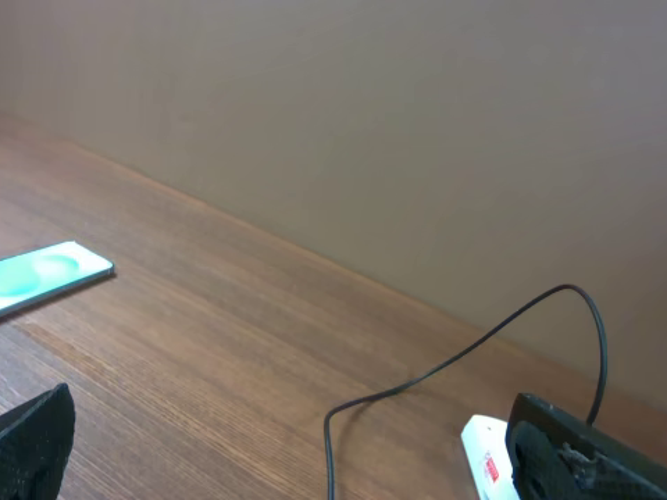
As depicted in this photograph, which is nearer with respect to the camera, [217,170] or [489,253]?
[489,253]

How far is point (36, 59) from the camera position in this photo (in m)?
0.722

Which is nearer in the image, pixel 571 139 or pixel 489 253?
pixel 571 139

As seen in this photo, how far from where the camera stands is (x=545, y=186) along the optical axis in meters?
0.558

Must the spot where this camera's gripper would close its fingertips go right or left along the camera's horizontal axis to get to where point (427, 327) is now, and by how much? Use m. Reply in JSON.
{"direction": "right", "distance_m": 0.124}

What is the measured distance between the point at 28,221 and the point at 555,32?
2.036 feet

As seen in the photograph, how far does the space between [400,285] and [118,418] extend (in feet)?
1.409

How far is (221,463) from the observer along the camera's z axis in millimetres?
296

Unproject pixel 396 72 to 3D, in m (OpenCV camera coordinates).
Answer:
(0.077, -0.220, 0.568)

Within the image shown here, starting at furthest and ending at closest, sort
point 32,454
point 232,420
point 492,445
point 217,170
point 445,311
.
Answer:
point 217,170 → point 445,311 → point 492,445 → point 232,420 → point 32,454

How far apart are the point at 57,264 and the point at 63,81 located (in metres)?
0.470

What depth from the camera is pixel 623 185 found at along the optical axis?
535 millimetres

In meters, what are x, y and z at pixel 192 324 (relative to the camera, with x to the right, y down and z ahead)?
(-0.134, 0.071, 0.417)

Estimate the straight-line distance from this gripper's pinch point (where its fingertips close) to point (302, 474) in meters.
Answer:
0.249

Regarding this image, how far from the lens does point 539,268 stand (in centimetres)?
58.7

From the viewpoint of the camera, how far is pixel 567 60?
1.688 ft

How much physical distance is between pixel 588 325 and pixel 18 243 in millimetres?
666

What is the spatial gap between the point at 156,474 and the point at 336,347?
0.746ft

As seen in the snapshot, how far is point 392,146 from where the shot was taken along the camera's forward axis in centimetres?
59.5

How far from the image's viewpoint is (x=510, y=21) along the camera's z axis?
1.702 ft

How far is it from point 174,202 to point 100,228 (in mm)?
158

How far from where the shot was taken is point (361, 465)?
13.28 inches

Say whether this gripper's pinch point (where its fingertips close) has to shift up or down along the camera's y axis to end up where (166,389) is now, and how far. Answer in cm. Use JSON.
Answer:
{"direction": "down", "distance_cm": 7.3}

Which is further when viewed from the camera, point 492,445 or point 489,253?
point 489,253

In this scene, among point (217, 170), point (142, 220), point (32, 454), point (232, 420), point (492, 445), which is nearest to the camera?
point (32, 454)

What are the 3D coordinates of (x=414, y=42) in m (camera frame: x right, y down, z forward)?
(0.097, -0.251, 0.553)

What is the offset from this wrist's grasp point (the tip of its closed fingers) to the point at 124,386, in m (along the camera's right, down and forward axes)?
(-0.147, 0.068, 0.228)
